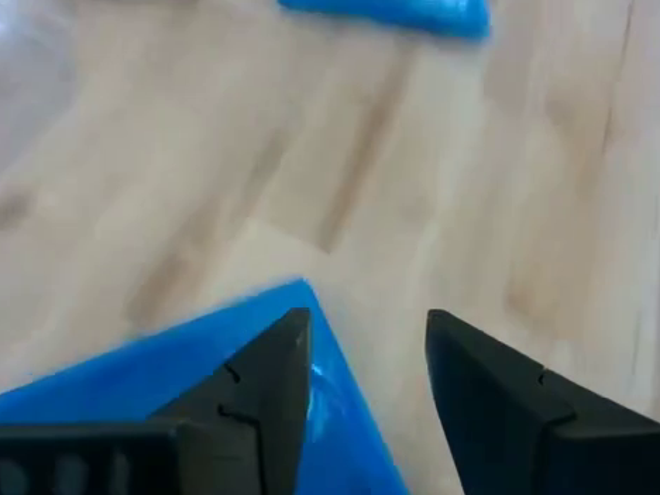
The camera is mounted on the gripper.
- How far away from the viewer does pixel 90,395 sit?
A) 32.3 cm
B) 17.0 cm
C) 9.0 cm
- B
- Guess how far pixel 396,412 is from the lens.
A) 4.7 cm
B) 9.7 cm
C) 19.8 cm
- C
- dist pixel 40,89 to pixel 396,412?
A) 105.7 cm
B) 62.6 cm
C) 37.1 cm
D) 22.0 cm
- D
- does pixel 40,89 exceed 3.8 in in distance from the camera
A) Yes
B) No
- A
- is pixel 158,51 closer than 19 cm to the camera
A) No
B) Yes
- A
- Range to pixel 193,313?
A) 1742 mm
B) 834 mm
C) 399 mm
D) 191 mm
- D
